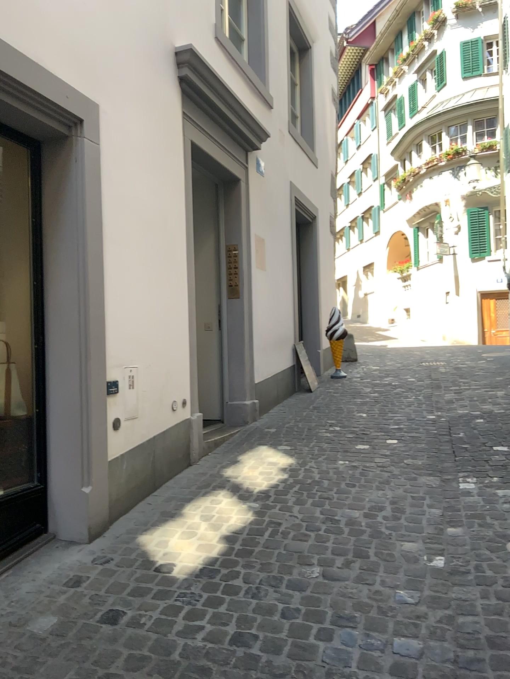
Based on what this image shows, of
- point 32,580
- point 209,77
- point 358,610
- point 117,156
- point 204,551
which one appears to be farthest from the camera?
point 209,77

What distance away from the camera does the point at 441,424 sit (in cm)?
480

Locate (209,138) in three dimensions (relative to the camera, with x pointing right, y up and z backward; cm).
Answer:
(-38, 164, -466)

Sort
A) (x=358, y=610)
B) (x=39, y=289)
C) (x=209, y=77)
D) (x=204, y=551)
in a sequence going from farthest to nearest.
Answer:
(x=209, y=77) > (x=39, y=289) > (x=204, y=551) > (x=358, y=610)

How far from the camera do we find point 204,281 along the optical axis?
4930 mm

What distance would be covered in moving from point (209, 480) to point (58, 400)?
1.19 m

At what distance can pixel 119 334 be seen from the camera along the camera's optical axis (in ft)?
10.5

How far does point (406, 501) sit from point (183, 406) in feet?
5.55

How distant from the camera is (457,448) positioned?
4.10 metres

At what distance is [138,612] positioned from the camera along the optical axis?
2195mm

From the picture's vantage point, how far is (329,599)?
88.1 inches

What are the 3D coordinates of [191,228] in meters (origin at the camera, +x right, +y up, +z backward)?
(-0.50, 0.84, -4.34)

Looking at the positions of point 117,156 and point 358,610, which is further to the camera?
point 117,156

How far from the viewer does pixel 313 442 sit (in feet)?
14.6

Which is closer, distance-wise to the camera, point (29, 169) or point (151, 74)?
point (29, 169)

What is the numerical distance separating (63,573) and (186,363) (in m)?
1.86

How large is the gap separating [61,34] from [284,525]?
2706mm

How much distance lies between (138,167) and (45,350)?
4.22ft

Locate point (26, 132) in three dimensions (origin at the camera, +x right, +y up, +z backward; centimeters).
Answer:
(-121, 109, -300)

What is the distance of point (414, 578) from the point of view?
238 centimetres

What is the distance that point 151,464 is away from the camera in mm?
3541

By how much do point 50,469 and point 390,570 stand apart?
1.73 metres

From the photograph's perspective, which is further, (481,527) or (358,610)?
(481,527)
